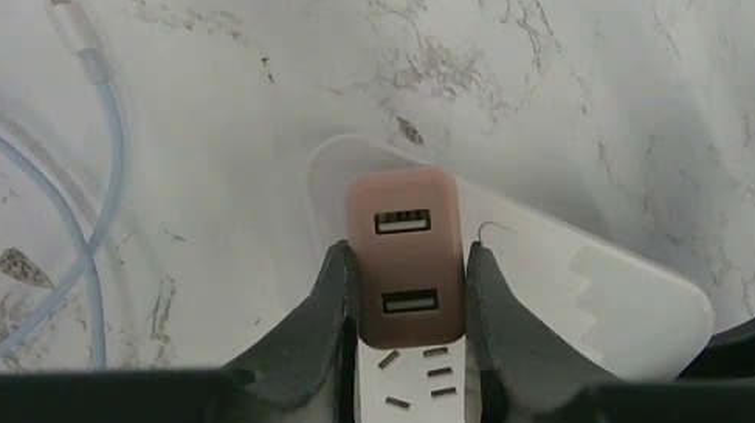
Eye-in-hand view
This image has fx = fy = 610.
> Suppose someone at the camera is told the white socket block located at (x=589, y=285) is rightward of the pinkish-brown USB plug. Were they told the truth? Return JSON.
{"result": "yes"}
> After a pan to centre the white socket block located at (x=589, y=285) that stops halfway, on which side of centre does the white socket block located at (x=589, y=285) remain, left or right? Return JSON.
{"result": "right"}
